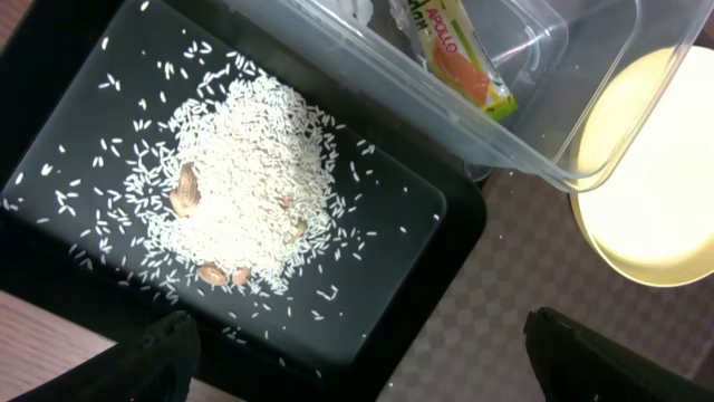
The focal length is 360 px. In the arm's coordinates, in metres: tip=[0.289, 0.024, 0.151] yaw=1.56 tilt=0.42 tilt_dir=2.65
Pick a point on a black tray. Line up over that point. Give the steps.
Black tray: at (355, 359)
Going straight down, the gripper lands at: (310, 231)
Gap right in the picture ≈ 0.033 m
Gap up in the picture ≈ -0.097 m
Picture right, in the arm's axes = (cos(yaw), sin(yaw)) = (cos(1.56), sin(1.56)) = (0.011, 1.000)
Picture up, in the arm's axes = (-sin(yaw), cos(yaw)) = (-1.000, 0.011)
Move = gap right * picture right + gap up * picture up = 0.033 * (0.011, 1.000) + (-0.097) * (-1.000, 0.011) = (0.097, 0.032) m
Target = tip + move = (0.289, 0.024) + (0.097, 0.032) = (0.386, 0.056) m
Length of the move = sqrt(0.097^2 + 0.032^2) = 0.102 m
Lined up already (within 0.02 m)? 0.102 >= 0.02, so no
